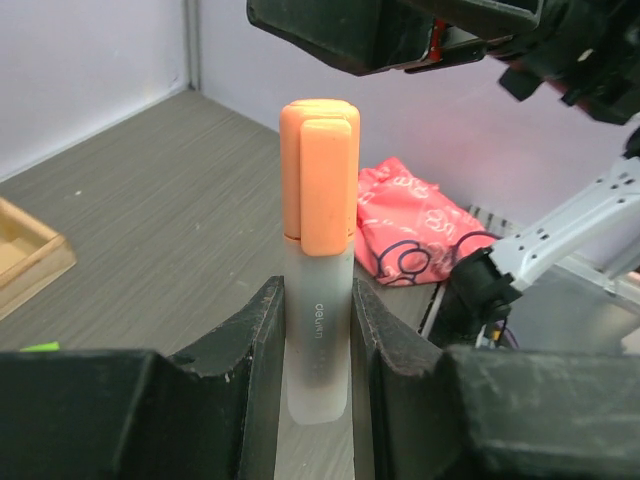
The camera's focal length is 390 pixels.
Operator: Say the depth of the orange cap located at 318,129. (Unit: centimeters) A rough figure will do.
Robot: 11 centimeters.
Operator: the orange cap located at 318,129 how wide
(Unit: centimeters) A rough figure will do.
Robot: 2 centimeters.
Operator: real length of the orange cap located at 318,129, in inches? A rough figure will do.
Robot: 2 inches.
